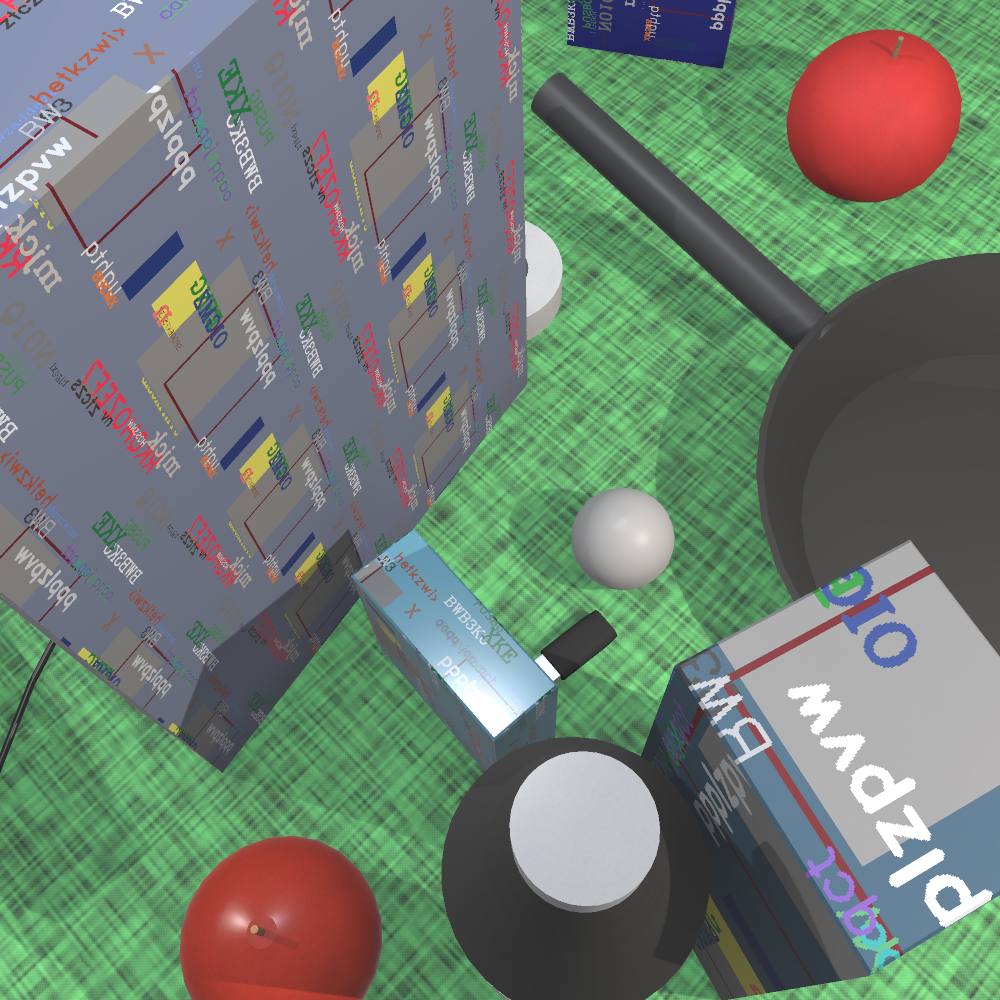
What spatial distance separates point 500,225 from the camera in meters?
0.39

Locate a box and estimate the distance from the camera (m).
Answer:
(456,652), 0.368 m

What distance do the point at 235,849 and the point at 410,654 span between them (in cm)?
11.4

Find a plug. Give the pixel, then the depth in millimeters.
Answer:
[576,646], 446 millimeters

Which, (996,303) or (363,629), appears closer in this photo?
(363,629)

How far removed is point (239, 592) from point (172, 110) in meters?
0.18

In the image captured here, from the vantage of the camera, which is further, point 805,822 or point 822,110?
point 822,110

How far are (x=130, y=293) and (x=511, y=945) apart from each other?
171 millimetres

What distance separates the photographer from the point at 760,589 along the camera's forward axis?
1.522 ft

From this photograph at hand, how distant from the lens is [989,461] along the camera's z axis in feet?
1.58

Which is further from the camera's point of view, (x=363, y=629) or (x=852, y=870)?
(x=363, y=629)

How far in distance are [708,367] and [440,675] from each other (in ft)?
0.74

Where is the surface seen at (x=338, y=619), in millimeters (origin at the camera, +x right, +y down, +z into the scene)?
(-68, 51, 459)

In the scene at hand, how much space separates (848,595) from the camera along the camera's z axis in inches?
9.99

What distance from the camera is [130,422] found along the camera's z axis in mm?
265

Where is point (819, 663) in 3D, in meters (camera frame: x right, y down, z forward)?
(0.073, 0.037, 0.247)

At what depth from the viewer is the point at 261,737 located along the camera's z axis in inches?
17.41

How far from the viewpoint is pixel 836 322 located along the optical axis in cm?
47.3

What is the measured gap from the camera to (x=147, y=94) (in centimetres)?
21.6
